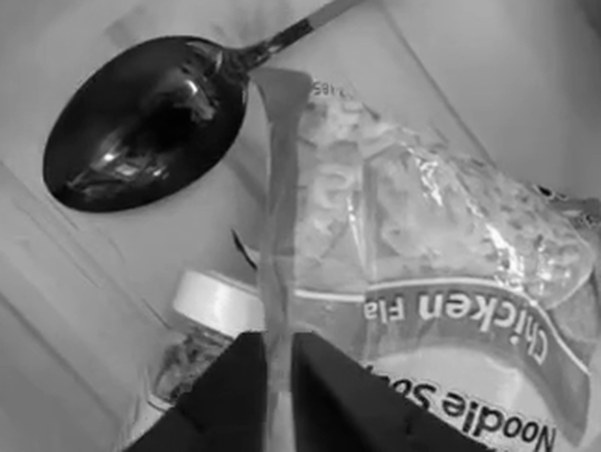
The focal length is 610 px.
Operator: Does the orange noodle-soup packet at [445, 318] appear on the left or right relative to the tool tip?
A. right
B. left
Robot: A
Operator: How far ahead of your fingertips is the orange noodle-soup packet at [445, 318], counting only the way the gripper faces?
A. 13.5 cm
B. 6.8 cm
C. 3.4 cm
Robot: C
